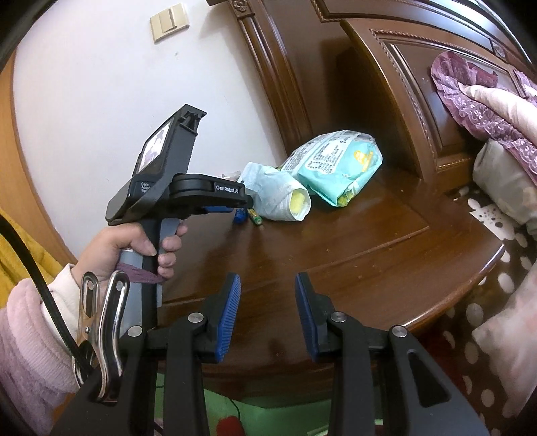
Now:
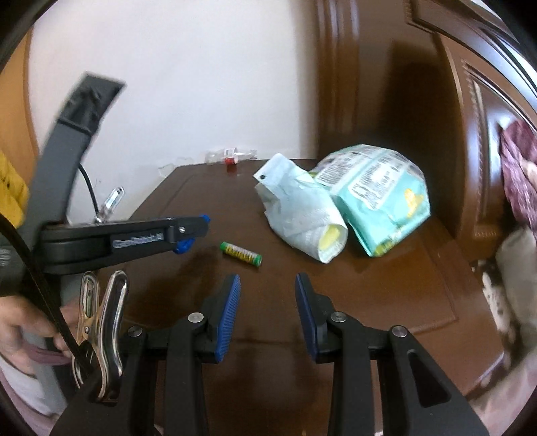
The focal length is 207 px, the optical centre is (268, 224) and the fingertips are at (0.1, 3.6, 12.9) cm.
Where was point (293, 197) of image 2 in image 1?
[266, 185]
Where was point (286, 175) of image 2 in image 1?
[258, 174]
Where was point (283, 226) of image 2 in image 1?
[264, 208]
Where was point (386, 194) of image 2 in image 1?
[337, 160]
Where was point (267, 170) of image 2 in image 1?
[244, 176]
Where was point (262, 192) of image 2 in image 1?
[245, 193]
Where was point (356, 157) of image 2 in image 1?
[311, 145]
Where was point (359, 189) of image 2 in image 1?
[314, 164]
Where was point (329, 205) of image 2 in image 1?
[291, 180]
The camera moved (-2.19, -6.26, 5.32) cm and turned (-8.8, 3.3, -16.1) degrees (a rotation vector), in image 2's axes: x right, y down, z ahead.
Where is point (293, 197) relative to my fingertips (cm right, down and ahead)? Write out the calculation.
Match in image 1: (266, 185)
Lens distortion: small
Corrected for the turn = (266, 185) rotated by (8.8, -3.3, 16.1) degrees = (270, 151)
Parallax in y = 151 − 197 = -46 px
Pixels from centre = 151 − 224 = -73 px
Depth = (focal length × move down − pixels from centre × move ahead) ÷ parallax = (207 × (-6.26) − (-73) × 5.32) ÷ (-46) = (-1295.82 − (-388.36)) ÷ (-46) = -907.46 ÷ (-46) = 19.7 cm
Right of the camera = (x − centre x) × depth ÷ focal length = (293 − 268) × 19.7 ÷ 207 = 2.4 cm
Down from the camera = (y − centre y) × depth ÷ focal length = (197 − 224) × 19.7 ÷ 207 = -2.6 cm
From the fingertips = (right, down, depth) − fingertips = (2.4, -2.6, 19.7) − (0.1, 3.6, 12.9) = (2.3, -6.2, 6.8) cm
Between the fingers? no
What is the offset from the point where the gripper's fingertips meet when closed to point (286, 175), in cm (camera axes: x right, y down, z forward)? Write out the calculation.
Match in image 1: (258, 174)
Lens distortion: small
Corrected for the turn = (258, 174) rotated by (8.8, -3.3, 16.1) degrees = (265, 136)
Parallax in y = 136 − 175 = -39 px
Pixels from centre = 136 − 224 = -88 px
Depth = (focal length × move down − pixels from centre × move ahead) ÷ parallax = (207 × (-6.26) − (-88) × 5.32) ÷ (-39) = (-1295.82 − (-468.16)) ÷ (-39) = -827.66 ÷ (-39) = 21.2 cm
Right of the camera = (x − centre x) × depth ÷ focal length = (286 − 268) × 21.2 ÷ 207 = 1.8 cm
Down from the camera = (y − centre y) × depth ÷ focal length = (175 − 224) × 21.2 ÷ 207 = -5.0 cm
From the fingertips = (right, down, depth) − fingertips = (1.8, -5.0, 21.2) − (0.1, 3.6, 12.9) = (1.7, -8.6, 8.3) cm
Between the fingers? no
